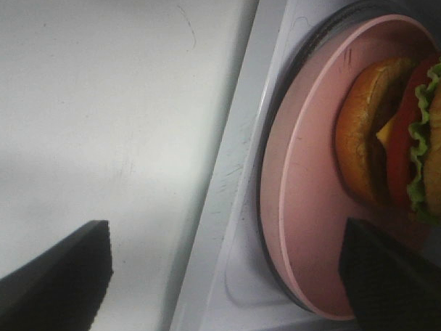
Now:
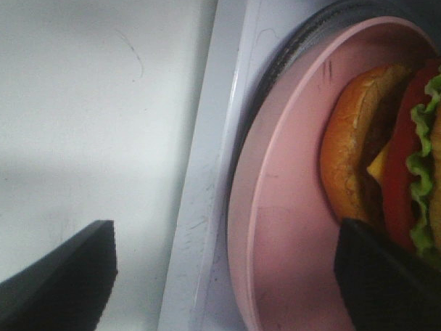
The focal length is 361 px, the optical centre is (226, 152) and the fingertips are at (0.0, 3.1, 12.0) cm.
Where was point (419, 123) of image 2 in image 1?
[421, 99]
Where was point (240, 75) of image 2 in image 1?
[278, 51]
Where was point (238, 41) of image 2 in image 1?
[279, 24]
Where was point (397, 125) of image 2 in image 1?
[403, 100]
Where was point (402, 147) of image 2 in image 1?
[406, 117]
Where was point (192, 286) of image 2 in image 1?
[225, 219]
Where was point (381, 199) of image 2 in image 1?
[385, 160]
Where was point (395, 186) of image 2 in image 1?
[398, 148]
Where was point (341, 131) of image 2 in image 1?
[357, 105]
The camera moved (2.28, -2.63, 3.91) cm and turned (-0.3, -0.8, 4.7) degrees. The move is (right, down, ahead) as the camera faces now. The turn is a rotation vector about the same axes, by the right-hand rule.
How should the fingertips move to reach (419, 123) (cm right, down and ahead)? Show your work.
In image 1: (421, 99)
Lens distortion: small
Without the rotation = (421, 99) rotated by (0.3, 0.8, -4.7) degrees = (423, 81)
Shift in y = 81 − 123 = -42 px
Pixels from centre = 81 − 152 = -71 px
Depth = (focal length × move down − pixels from centre × move ahead) / shift = (361 × (-2.63) − (-71) × 3.91) / (-42) = (-949.43 − (-277.61)) / (-42) = -671.82 / (-42) = 16.0 cm
Right of the camera = (x − centre x) × depth / focal length = (419 − 226) × 16.0 / 361 = 8.6 cm
Down from the camera = (y − centre y) × depth / focal length = (123 − 152) × 16.0 / 361 = -1.3 cm
Offset = (right, down, depth) − fingertips = (8.6, -1.3, 16.0) − (0.0, 3.1, 12.0) = (8.6, -4.4, 4.0) cm
Between the fingers? no
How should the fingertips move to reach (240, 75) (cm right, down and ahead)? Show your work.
In image 1: (278, 51)
Lens distortion: small
Without the rotation = (278, 51) rotated by (0.3, 0.8, -4.7) degrees = (275, 45)
Shift in x = 275 − 240 = 35 px
Pixels from centre = 275 − 226 = 49 px
Depth = (focal length × move right − pixels from centre × move ahead) / shift = (361 × 2.28 − 49 × 3.91) / 35 = (823.08 − 191.59) / 35 = 631.49 / 35 = 18.0 cm
Right of the camera = (x − centre x) × depth / focal length = (240 − 226) × 18.0 / 361 = 0.7 cm
Down from the camera = (y − centre y) × depth / focal length = (75 − 152) × 18.0 / 361 = -3.8 cm
Offset = (right, down, depth) − fingertips = (0.7, -3.8, 18.0) − (0.0, 3.1, 12.0) = (0.7, -6.9, 6.0) cm
Between the fingers? no
